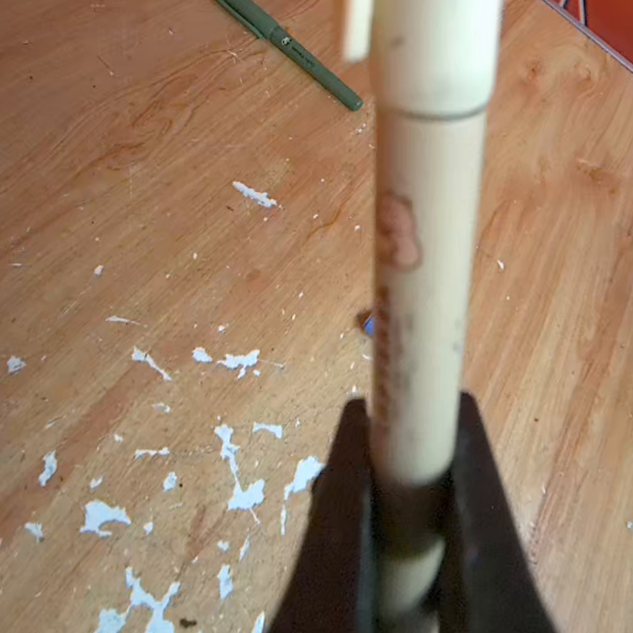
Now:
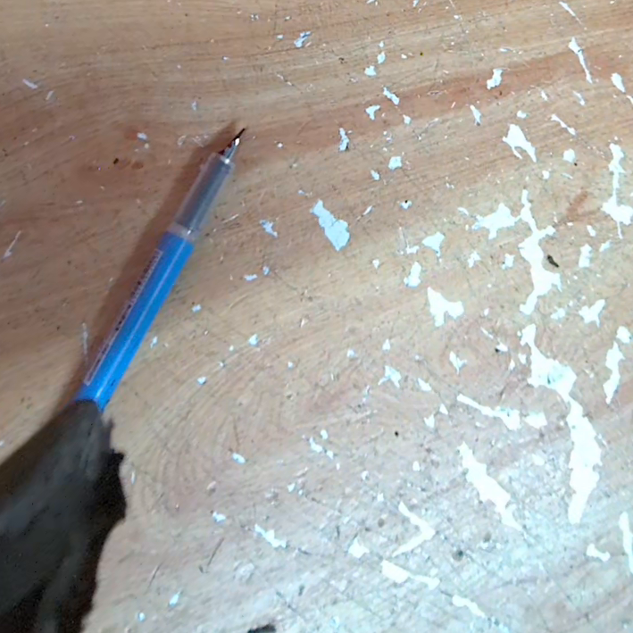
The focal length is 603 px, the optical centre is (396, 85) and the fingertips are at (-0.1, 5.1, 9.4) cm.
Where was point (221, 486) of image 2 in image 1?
out of view
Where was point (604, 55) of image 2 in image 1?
[177, 338]
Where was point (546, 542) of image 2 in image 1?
out of view
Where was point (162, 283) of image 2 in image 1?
out of view
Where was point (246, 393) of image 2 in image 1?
out of view
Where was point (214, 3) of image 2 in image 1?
out of view
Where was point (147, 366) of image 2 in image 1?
out of view
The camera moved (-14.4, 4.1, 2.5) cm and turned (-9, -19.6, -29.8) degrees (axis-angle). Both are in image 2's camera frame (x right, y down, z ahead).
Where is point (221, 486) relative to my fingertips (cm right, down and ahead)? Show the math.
Same point in image 1: out of view, so can't triangulate
Depth by eye ≈ 20.4 cm
Right of the camera ≈ -6.0 cm
Down from the camera ≈ 12.7 cm
From the fingertips = (right, down, depth) − fingertips = (-6.0, 12.7, 20.4) − (-0.1, 5.1, 9.4) = (-5.9, 7.6, 11.0) cm
Is that point where the fingertips would close? no
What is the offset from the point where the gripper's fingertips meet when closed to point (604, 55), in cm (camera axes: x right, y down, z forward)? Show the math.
Same point in image 1: (177, 338)
Lens distortion: small
Corrected for the turn = (177, 338) rotated by (9, 19.6, 29.8) degrees = (327, 146)
Parallax in x = 327 − 604 = -277 px
Pixels from centre = 327 − 396 = -69 px
Depth = (focal length × move right − pixels from centre × move ahead) / parallax = (603 × (-14.4) − (-69) × 2.5) / (-277) = (-8683.2 − (-172.5)) / (-277) = -8510.7 / (-277) = 30.7 cm
Right of the camera = (x − centre x) × depth / focal length = (604 − 396) × 30.7 / 603 = 10.6 cm
Down from the camera = (y − centre y) × depth / focal length = (55 − 85) × 30.7 / 603 = -1.5 cm
From the fingertips = (right, down, depth) − fingertips = (10.6, -1.5, 30.7) − (-0.1, 5.1, 9.4) = (10.7, -6.6, 21.3) cm
Is that point where the fingertips would close? no
